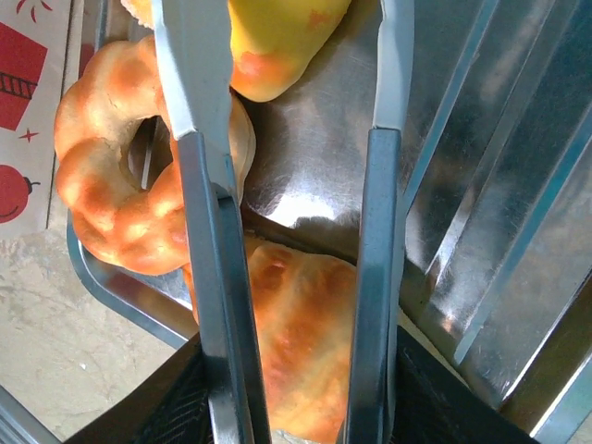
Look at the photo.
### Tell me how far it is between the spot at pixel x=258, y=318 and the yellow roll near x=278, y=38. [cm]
Roughly 9.7 cm.

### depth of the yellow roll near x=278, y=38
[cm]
Roughly 12.0 cm from the viewpoint.

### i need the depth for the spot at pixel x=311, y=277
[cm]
Roughly 13.3 cm from the viewpoint.

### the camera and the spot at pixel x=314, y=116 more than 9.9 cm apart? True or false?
True.

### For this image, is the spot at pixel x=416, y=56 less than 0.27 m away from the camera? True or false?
True.

